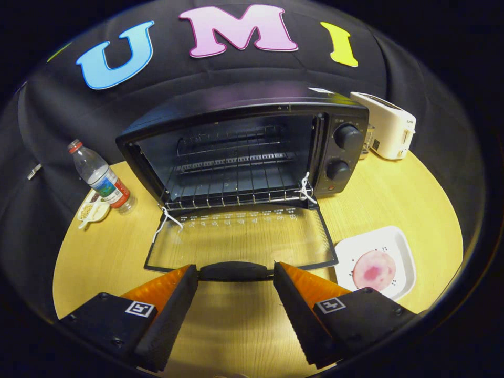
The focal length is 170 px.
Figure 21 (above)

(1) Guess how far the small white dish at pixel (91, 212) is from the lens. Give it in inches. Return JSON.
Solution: {"estimate_in": 12.2}
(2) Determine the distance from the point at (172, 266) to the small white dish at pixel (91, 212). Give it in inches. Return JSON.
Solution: {"estimate_in": 13.3}
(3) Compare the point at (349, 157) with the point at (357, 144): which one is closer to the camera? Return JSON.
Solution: {"estimate": "point at (357, 144)"}
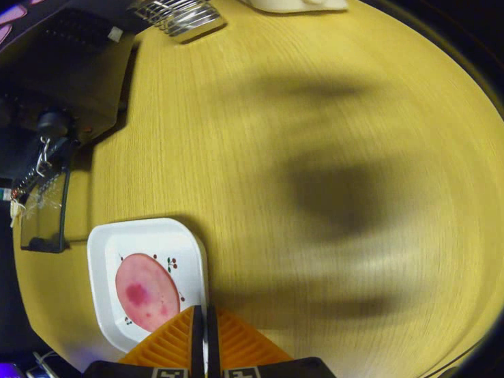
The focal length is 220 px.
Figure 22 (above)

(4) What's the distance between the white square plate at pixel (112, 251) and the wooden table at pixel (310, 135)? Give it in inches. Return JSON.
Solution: {"estimate_in": 8.4}
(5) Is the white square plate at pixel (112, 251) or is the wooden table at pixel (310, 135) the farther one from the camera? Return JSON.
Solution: {"estimate": "white square plate"}
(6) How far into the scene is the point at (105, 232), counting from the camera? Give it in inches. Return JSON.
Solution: {"estimate_in": 6.9}
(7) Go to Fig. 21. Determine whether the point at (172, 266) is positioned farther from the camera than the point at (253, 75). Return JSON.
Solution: {"estimate": false}
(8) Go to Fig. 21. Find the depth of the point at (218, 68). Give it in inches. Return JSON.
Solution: {"estimate_in": 15.6}
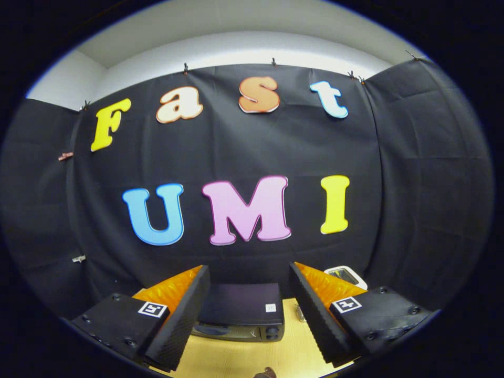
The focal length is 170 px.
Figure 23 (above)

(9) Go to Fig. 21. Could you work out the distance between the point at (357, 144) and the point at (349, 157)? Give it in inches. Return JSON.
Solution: {"estimate_in": 1.3}
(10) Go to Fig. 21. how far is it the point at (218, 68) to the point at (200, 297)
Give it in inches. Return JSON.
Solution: {"estimate_in": 26.1}
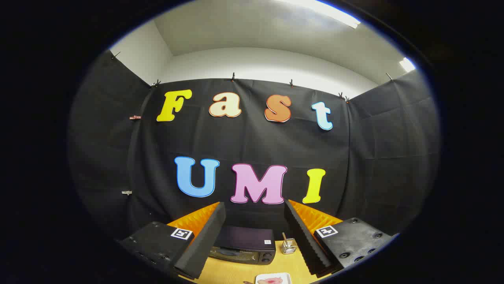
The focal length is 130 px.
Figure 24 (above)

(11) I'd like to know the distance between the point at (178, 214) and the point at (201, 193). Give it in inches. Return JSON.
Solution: {"estimate_in": 12.4}
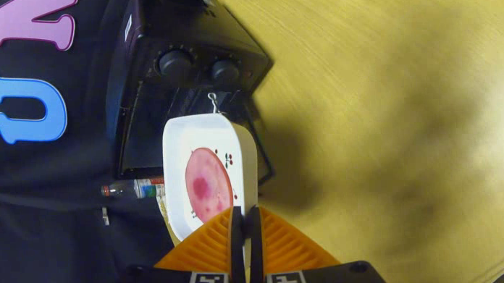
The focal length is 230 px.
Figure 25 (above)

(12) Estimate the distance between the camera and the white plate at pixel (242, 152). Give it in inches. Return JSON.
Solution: {"estimate_in": 5.8}
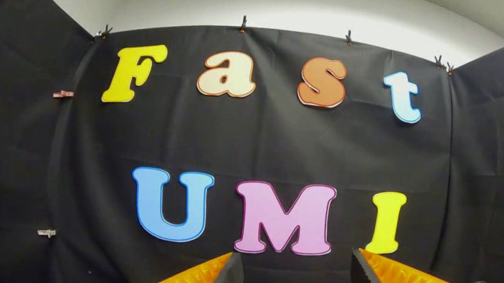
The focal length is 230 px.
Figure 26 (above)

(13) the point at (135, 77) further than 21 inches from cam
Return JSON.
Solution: {"estimate": true}
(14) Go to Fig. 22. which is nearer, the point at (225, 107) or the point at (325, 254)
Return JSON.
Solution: {"estimate": "point at (325, 254)"}
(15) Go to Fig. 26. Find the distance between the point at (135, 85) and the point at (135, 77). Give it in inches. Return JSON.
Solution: {"estimate_in": 1.6}
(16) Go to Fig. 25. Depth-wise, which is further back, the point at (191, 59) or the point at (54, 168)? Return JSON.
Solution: {"estimate": "point at (54, 168)"}
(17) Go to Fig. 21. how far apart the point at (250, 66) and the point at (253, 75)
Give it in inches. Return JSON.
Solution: {"estimate_in": 1.6}
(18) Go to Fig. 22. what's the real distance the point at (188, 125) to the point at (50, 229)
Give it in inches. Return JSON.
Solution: {"estimate_in": 7.7}
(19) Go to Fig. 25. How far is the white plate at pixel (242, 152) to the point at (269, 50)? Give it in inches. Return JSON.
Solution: {"estimate_in": 8.1}
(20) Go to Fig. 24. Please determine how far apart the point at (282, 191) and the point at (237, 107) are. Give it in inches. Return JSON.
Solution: {"estimate_in": 27.9}
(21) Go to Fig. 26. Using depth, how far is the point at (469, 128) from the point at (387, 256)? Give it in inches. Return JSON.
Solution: {"estimate_in": 30.2}
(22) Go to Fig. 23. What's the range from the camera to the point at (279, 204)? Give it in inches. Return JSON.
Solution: {"estimate_in": 28.3}
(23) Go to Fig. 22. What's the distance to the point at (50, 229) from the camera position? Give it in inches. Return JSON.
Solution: {"estimate_in": 6.2}
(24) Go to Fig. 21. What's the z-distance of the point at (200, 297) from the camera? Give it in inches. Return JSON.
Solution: {"estimate_in": 7.5}
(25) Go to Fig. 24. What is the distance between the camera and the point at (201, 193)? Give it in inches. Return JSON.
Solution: {"estimate_in": 28.1}
